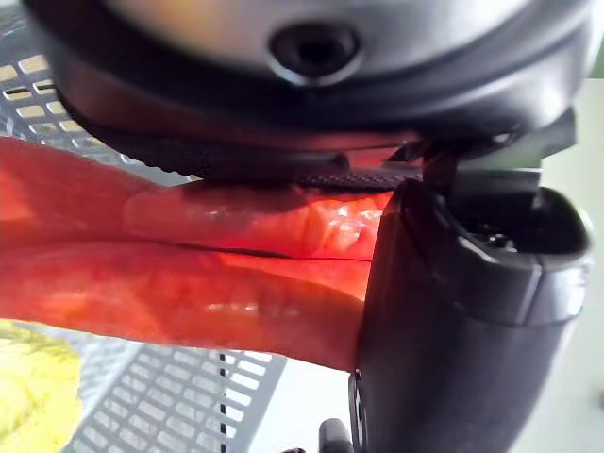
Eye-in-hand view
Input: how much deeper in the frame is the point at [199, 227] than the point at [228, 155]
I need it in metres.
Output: Roughly 0.025 m
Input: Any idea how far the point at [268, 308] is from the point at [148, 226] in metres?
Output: Roughly 0.048 m
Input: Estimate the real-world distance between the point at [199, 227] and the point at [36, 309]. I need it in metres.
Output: Roughly 0.058 m
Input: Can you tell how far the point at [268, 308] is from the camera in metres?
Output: Roughly 0.091 m
